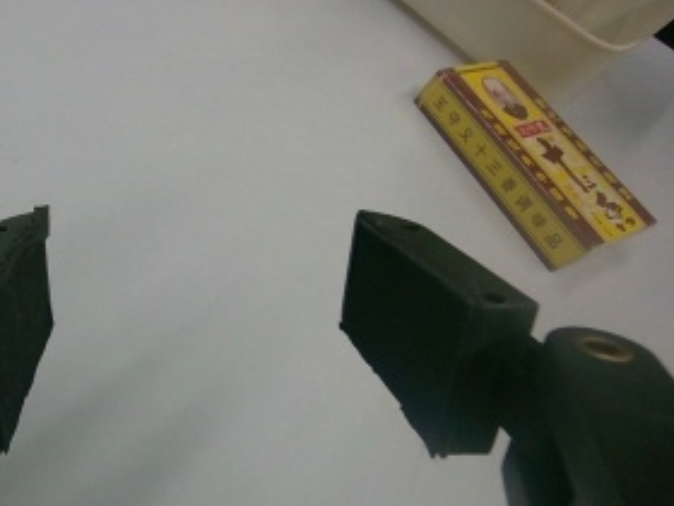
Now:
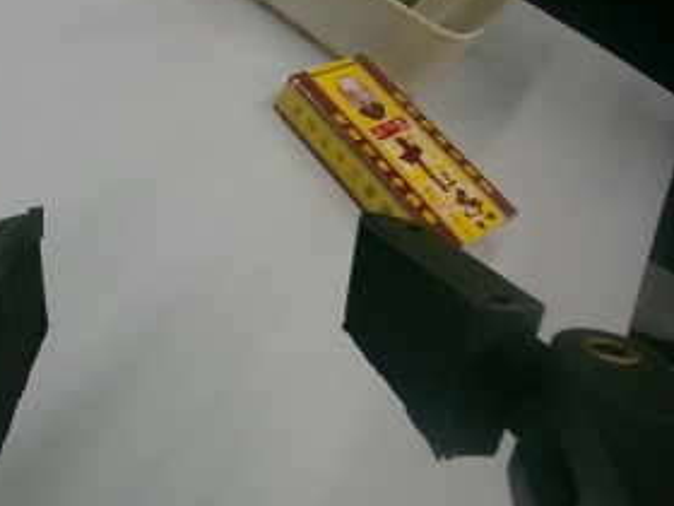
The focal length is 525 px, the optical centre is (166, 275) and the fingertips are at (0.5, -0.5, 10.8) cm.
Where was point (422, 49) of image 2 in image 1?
[570, 58]
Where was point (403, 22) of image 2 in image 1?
[554, 28]
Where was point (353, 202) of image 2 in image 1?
[487, 194]
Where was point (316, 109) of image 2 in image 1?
[462, 102]
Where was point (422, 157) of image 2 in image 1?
[563, 159]
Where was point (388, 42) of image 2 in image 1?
[532, 49]
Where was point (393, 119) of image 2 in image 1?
[535, 121]
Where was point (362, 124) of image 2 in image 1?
[506, 121]
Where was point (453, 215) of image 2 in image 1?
[594, 214]
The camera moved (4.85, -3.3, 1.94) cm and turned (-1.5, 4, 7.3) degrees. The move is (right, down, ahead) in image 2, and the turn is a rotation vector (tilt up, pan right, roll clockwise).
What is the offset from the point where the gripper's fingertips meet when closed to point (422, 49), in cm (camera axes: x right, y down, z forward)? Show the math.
In image 1: (570, 58)
Lens distortion: small
Without the rotation = (570, 58) rotated by (1.5, -4, -7.3) degrees = (489, 7)
Disparity in x = 489 - 422 = 67 px
Pixels from centre = 489 - 166 = 323 px
Depth = (focal length * move right - pixels from centre * move ahead) / disparity = (525 * 4.85 - 323 * 1.94) / 67 = (2546.25 - 626.62) / 67 = 1919.63 / 67 = 28.7 cm
Right of the camera ≈ 14.2 cm
Down from the camera ≈ -12.5 cm
From the fingertips = (right, down, depth) - fingertips = (14.2, -12.5, 28.7) - (0.5, -0.5, 10.8) = (13.7, -12.0, 17.9) cm
Is that point where the fingertips would close? no
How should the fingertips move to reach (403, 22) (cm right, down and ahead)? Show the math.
In image 1: (554, 28)
Lens distortion: small
Without the rotation = (554, 28) rotated by (1.5, -4, -7.3) degrees = (471, -21)
Disparity in x = 471 - 403 = 68 px
Pixels from centre = 471 - 166 = 305 px
Depth = (focal length * move right - pixels from centre * move ahead) / disparity = (525 * 4.85 - 305 * 1.94) / 68 = (2546.25 - 591.7) / 68 = 1954.55 / 68 = 28.7 cm
Right of the camera ≈ 13.1 cm
Down from the camera ≈ -14.0 cm
From the fingertips = (right, down, depth) - fingertips = (13.1, -14.0, 28.7) - (0.5, -0.5, 10.8) = (12.6, -13.5, 17.9) cm
Is that point where the fingertips would close? no
